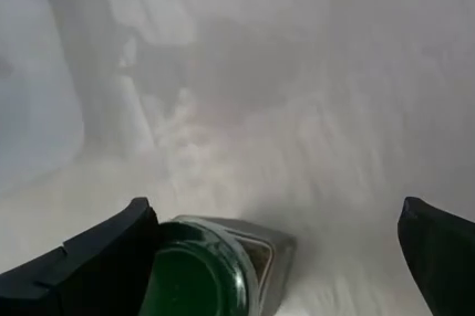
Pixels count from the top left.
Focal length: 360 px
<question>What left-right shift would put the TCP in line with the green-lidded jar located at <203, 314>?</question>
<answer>Probably 2.0 cm to the left.</answer>
